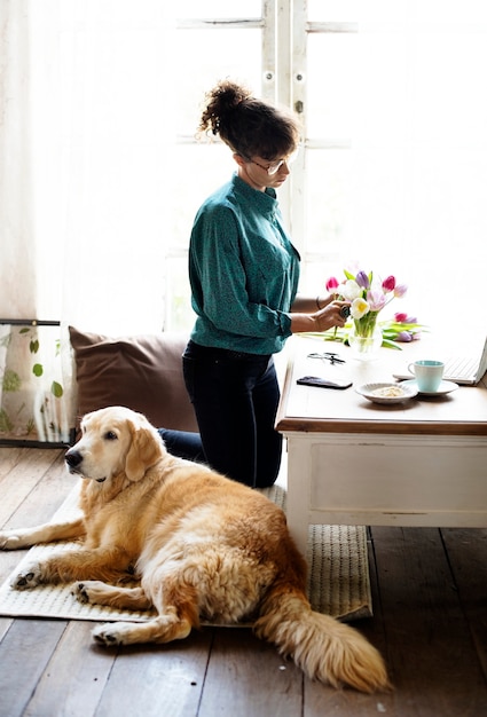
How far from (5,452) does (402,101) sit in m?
2.09

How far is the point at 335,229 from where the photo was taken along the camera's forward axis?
371 centimetres

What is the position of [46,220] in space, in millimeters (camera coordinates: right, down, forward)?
(-791, -554, 3678)

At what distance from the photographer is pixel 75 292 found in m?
3.64

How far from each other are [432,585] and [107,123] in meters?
2.12

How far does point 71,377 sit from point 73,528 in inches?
40.3

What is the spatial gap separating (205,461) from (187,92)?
150cm

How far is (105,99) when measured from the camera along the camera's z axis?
3.53m

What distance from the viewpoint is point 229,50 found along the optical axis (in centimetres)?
362

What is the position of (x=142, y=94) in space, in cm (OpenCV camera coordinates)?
(-39, -102, 354)

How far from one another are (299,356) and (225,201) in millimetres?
573

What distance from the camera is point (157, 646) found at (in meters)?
2.24

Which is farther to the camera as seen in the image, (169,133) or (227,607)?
(169,133)

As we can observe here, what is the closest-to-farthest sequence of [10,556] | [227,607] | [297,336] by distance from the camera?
1. [227,607]
2. [10,556]
3. [297,336]

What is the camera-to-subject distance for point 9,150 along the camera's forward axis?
11.9 ft

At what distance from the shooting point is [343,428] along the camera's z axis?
2291 mm

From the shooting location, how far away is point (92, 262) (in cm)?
366

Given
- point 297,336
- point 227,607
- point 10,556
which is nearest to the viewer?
point 227,607

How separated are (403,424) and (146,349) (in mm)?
1553

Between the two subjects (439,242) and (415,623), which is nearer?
(415,623)

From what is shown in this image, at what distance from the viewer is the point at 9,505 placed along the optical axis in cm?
320

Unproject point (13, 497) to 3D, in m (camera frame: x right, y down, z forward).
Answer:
(-0.82, 0.50, 3.27)

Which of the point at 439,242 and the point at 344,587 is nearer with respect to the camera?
the point at 344,587
